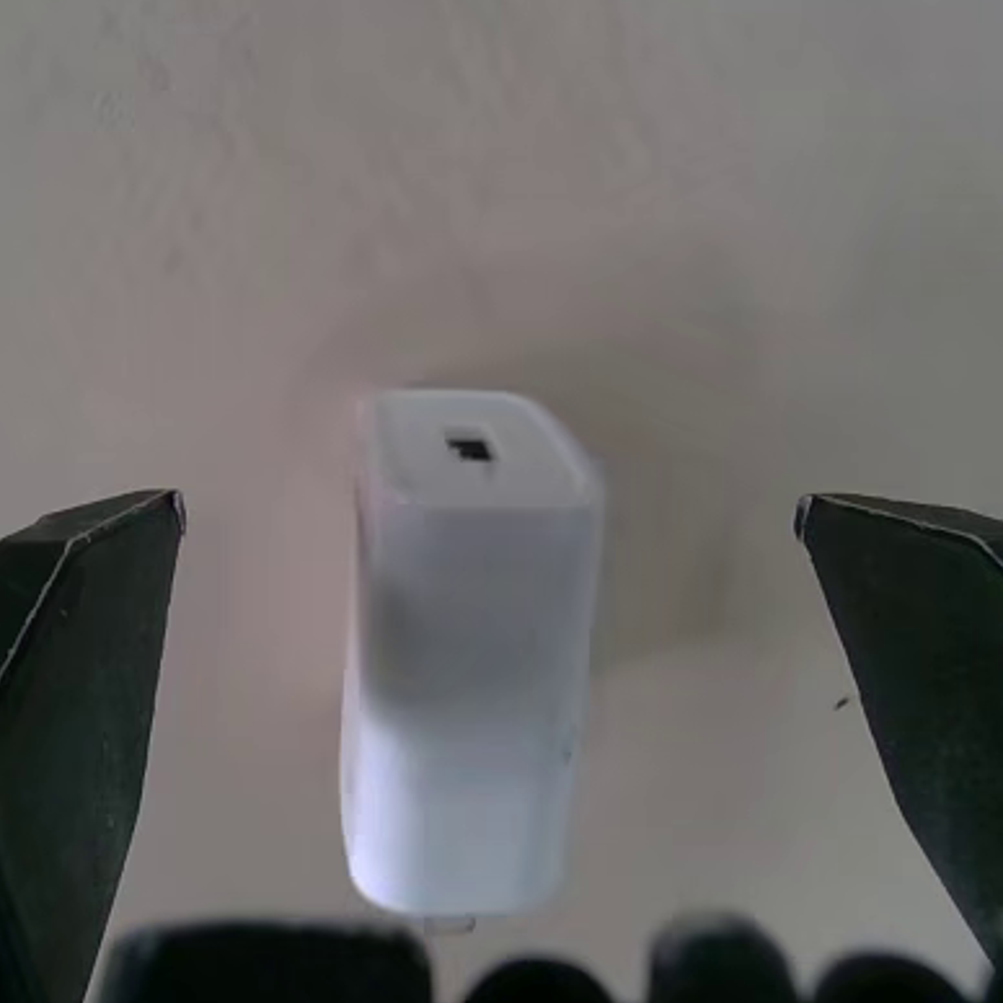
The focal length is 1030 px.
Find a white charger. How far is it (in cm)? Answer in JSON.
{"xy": [474, 642], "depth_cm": 9.7}
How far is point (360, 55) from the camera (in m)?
0.115
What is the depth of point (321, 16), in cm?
11.3
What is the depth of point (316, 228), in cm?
12.0
